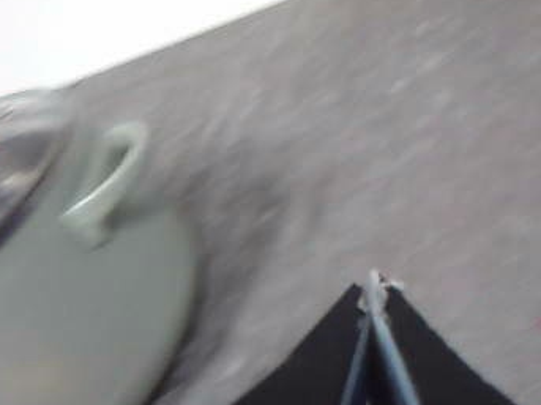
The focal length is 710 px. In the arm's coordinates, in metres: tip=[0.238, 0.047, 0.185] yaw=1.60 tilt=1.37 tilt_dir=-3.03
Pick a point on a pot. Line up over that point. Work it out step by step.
Pot: at (11, 292)
Spot straight below the gripper: below the image
Gap right in the image ≈ -0.207 m
Gap up in the image ≈ 0.143 m
Image right, in the arm's axes = (cos(yaw), sin(yaw)) = (cos(1.60), sin(1.60)) = (-0.029, 1.000)
Image up, in the arm's axes = (-sin(yaw), cos(yaw)) = (-1.000, -0.029)
Move = gap right × image right + gap up × image up = -0.207 × (-0.029, 1.000) + 0.143 × (-1.000, -0.029) = (-0.137, -0.211) m
Goal = tip + move = (0.238, 0.047) + (-0.137, -0.211) = (0.101, -0.164) m
Distance to move = √((-0.137)² + (-0.211)²) = 0.252 m
Already lined up (within 0.02 m)? 0.252 ≥ 0.02, so no
